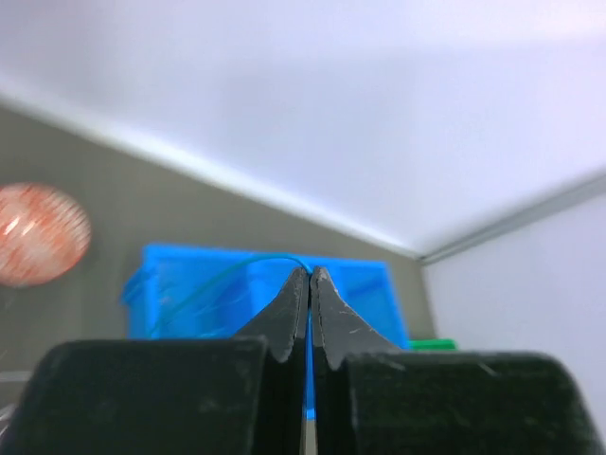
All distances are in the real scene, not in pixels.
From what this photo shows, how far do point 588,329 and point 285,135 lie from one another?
28.32 inches

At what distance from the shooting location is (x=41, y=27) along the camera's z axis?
0.459 metres

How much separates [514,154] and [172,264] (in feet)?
2.175

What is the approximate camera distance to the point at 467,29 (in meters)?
0.498

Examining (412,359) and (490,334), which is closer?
(412,359)

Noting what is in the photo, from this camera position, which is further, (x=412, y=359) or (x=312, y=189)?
(x=312, y=189)

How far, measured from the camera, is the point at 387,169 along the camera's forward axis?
741 millimetres

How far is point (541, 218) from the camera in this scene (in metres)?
0.870

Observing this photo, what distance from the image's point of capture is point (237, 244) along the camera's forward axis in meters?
0.671

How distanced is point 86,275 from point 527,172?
0.837 meters

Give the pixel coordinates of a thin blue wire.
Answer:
(227, 273)

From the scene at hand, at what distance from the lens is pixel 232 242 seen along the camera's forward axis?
0.667 metres

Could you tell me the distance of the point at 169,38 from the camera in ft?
1.581

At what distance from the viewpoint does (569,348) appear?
760mm

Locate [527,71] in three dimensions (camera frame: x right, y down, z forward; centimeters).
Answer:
(33.8, -24.0, 56.2)

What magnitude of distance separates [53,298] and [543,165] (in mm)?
890

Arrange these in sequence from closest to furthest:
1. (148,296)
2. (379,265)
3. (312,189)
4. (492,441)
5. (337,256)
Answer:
(492,441)
(148,296)
(379,265)
(312,189)
(337,256)

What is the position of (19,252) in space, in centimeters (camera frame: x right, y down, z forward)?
(-35.3, 3.0, 44.7)
